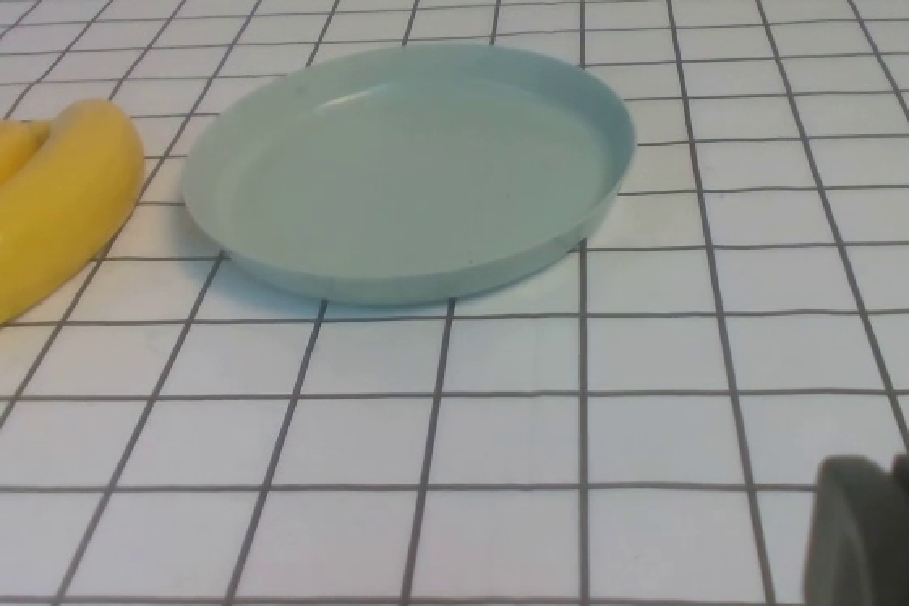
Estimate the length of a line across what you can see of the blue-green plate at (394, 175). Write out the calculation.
Real span ≈ 18.1 cm
Opposite edges: (184, 195), (633, 154)
Span in pixels = √((633 - 184)² + (195 - 154)²) = 451 px
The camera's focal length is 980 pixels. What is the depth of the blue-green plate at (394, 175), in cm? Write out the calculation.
Distance from the camera = focal length × real span / span in pixels = 980 × 18.1 / 451 = 39.3 cm
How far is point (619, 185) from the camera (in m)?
0.38
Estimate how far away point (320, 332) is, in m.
0.35
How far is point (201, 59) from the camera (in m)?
0.53
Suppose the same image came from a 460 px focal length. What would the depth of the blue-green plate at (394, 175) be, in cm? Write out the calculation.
Distance from the camera = focal length × real span / span in pixels = 460 × 18.1 / 451 = 18.5 cm
